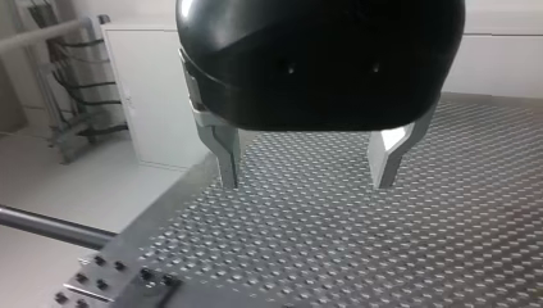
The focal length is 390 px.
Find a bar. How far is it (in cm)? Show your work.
Pixel: (51, 227)
Edge pixels: (54, 238), (59, 218)
Apparent size = √((59 - 54)² + (238 - 218)²) = 21 px
Actual size ≈ 2.9 cm
Distance from the camera = focal length · actual size / apparent size = 390 · 2.9 / 21 = 53.9 cm
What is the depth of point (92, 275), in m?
0.451
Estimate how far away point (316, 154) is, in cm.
66.9
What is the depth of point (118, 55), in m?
1.765
